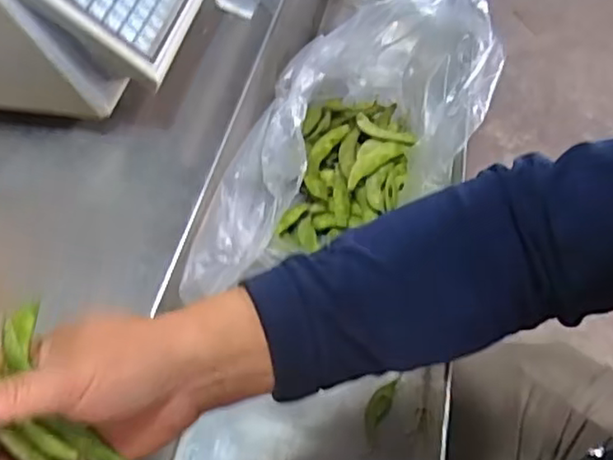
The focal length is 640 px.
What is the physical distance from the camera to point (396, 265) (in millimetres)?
388

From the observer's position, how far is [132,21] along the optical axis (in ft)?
1.702

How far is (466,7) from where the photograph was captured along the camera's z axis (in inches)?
23.98

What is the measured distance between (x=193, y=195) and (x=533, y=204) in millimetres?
276

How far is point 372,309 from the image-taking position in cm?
38.7

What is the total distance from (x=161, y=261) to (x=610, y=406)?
409 millimetres

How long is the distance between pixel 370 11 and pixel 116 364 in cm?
43.1

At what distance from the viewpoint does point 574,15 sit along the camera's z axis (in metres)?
1.696

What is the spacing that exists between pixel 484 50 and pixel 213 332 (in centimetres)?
39.3

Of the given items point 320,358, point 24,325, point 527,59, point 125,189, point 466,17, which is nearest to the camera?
point 24,325

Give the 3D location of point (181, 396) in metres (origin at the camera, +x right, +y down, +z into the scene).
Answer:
(-0.068, 0.087, 0.359)

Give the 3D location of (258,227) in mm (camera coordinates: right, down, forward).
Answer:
(-43, -5, 572)

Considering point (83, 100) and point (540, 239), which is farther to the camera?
point (83, 100)

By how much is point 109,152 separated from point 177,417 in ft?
0.927

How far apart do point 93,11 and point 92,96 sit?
0.076m

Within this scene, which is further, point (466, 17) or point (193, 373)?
point (466, 17)

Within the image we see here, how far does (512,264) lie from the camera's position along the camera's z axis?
0.392 metres

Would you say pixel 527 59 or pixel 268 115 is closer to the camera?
pixel 268 115

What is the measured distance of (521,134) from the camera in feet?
4.946

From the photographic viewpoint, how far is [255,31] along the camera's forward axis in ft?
2.344

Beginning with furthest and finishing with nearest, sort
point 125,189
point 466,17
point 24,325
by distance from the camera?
point 466,17, point 125,189, point 24,325

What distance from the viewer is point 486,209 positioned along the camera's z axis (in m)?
0.397

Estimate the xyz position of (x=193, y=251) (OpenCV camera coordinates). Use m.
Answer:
(-0.089, 0.014, 0.505)
